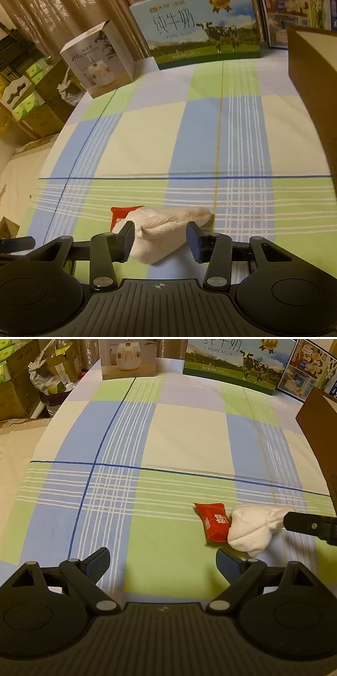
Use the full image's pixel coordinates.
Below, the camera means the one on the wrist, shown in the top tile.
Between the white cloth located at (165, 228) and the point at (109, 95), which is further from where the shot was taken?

point at (109, 95)

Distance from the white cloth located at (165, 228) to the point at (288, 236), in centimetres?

14.1

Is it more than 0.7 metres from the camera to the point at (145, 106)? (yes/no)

no

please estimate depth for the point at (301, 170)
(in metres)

0.216

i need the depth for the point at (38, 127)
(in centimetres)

105.0

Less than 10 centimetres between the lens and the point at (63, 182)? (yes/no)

no

